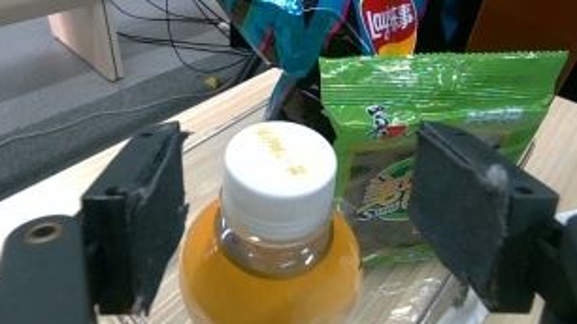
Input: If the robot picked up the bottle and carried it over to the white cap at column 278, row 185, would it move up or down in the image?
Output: up
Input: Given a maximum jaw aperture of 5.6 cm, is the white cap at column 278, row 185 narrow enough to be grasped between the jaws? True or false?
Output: true
